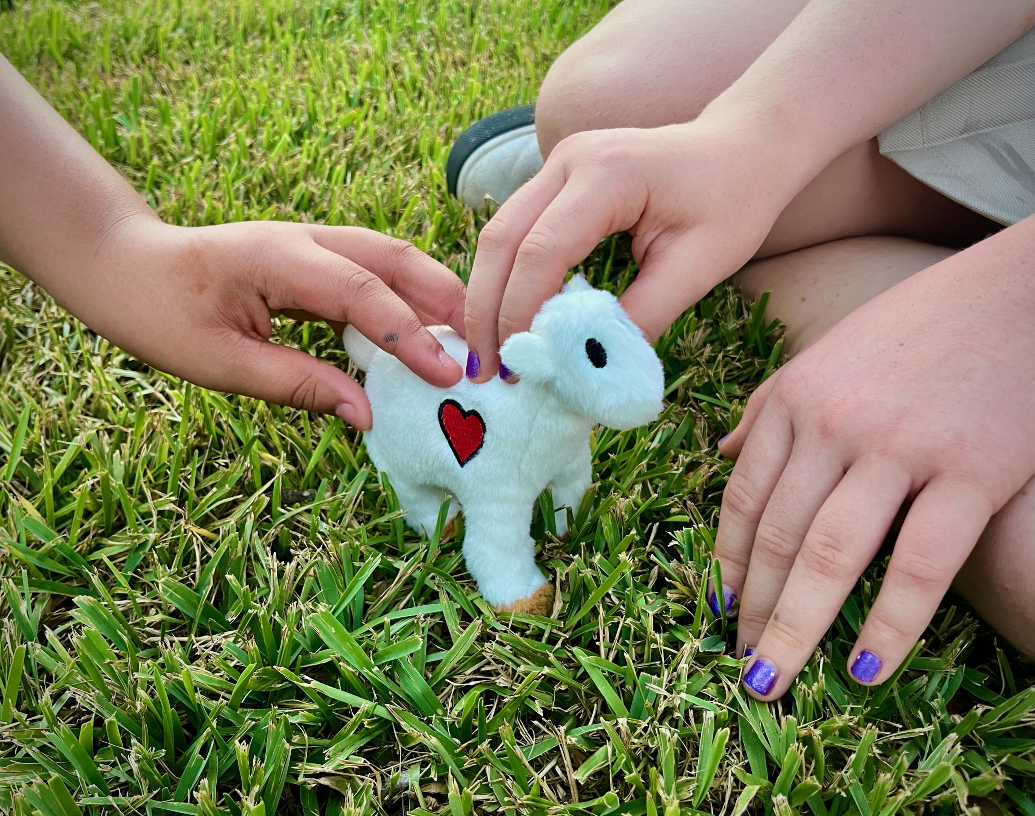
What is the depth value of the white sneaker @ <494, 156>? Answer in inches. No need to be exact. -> It's 26 inches away.
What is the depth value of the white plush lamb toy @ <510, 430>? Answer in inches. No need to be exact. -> It's 16 inches away.
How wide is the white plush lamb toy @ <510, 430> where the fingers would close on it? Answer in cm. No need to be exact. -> Roughly 12 centimetres.
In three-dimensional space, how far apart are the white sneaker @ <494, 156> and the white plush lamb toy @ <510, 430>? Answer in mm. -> They're about 298 millimetres apart.
